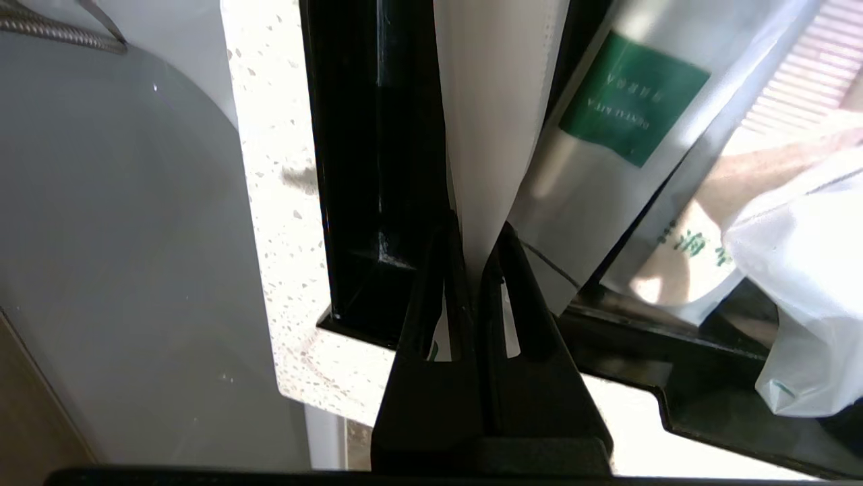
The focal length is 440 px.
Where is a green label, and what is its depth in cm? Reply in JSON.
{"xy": [628, 101], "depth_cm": 11.7}
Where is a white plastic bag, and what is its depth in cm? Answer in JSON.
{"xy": [809, 283], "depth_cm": 11.7}
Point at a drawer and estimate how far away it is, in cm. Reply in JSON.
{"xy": [363, 169], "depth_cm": 15.8}
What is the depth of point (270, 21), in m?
0.16
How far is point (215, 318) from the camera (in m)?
1.18
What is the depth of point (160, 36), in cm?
44.7
